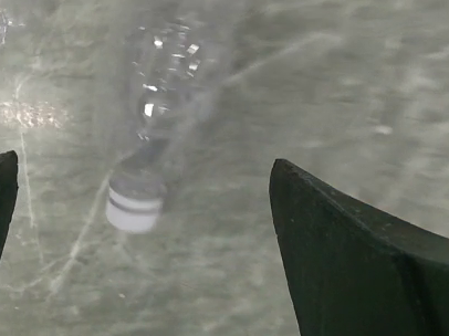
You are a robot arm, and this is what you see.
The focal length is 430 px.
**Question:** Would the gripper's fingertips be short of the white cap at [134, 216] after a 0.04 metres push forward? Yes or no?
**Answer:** no

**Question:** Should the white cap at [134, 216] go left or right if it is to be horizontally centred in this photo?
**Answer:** right

